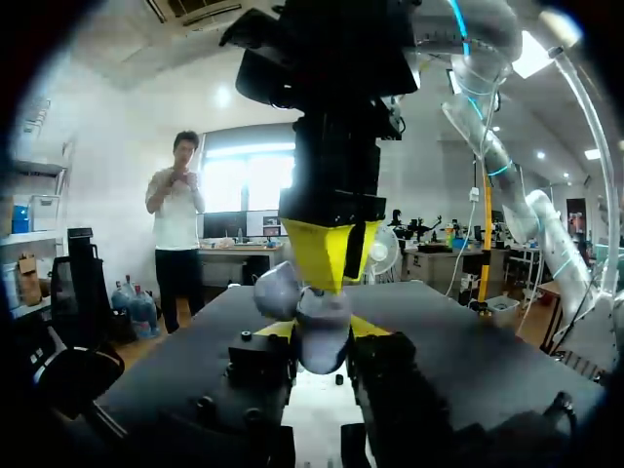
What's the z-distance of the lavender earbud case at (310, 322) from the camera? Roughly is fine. 9cm.
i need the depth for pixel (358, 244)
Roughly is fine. 12cm.
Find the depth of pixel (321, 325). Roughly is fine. 9cm.
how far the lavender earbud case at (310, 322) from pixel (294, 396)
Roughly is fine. 18cm.
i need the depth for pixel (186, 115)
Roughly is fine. 205cm.
